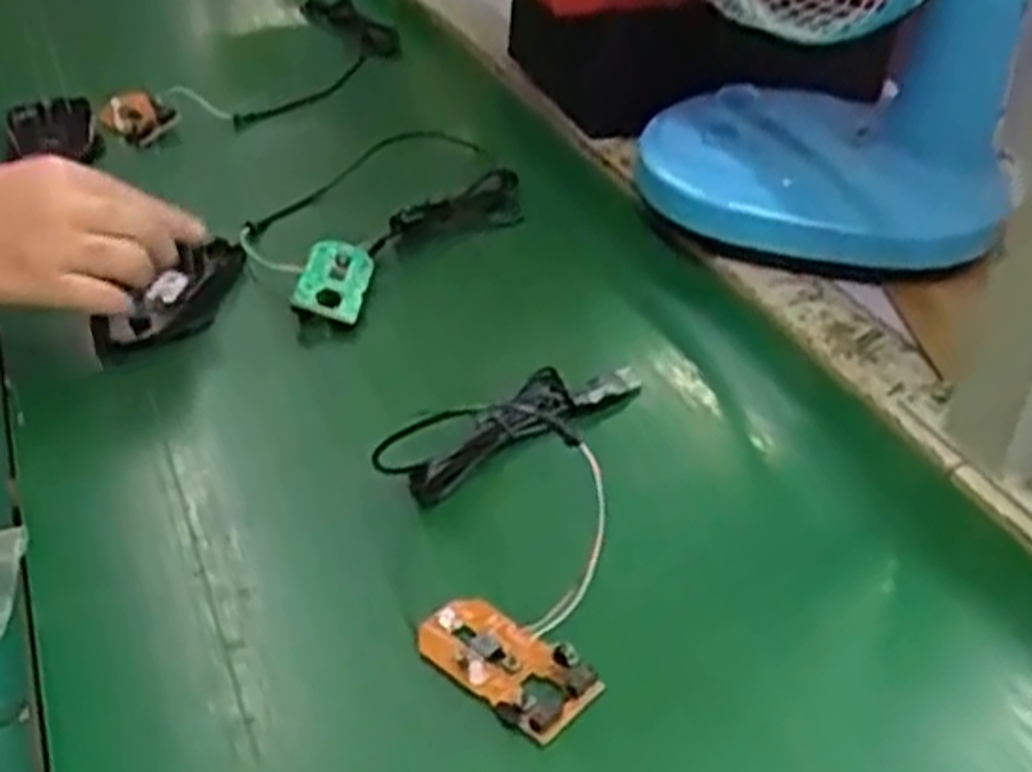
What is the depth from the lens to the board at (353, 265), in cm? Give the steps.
Opposite edges: (292, 309), (511, 169)
Physical size across the view ≈ 16.1 cm
Size in pixels = √((511 - 292)² + (309 - 169)²) = 260 px
Focal length ≈ 1160 px
Distance from the camera = focal length · physical size / size in pixels = 1160 · 16.1 / 260 = 71.8 cm
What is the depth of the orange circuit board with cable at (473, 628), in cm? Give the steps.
Opposite edges: (542, 366), (542, 747)
Physical size across the view ≈ 16.3 cm
Size in pixels = 747 - 366 = 381 px
Distance from the camera = focal length · physical size / size in pixels = 1160 · 16.3 / 381 = 49.6 cm
